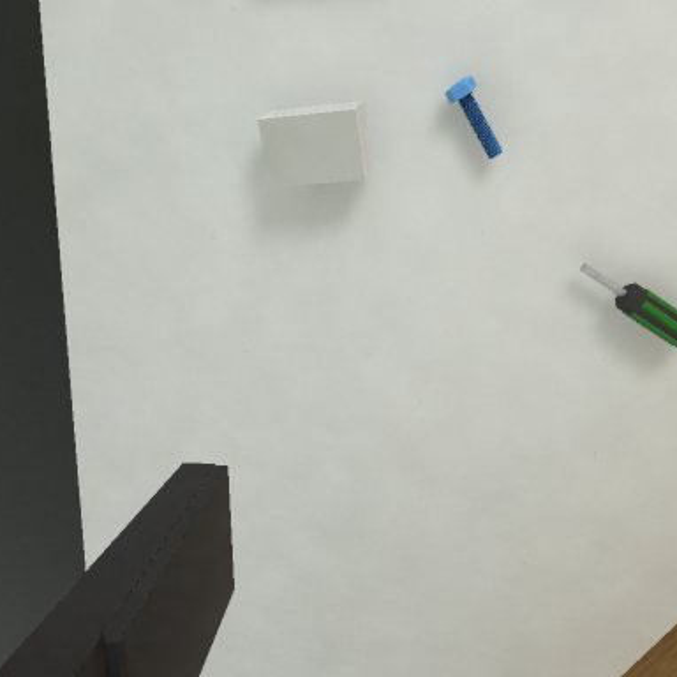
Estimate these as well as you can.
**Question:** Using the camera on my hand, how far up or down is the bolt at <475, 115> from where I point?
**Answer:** Roughly 3.8in up.

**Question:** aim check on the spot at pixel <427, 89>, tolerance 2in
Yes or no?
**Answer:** no

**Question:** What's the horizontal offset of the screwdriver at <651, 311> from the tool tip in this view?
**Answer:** About 5.7in to the right.

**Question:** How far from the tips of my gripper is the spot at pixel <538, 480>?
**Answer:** It measures 17.1in.

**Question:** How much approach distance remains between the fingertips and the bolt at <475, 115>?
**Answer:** Still 11.0in.

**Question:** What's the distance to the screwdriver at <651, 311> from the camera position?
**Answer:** 14.6in from the camera.

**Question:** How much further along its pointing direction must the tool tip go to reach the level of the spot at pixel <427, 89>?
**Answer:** The spot at pixel <427, 89>: 11.4in.

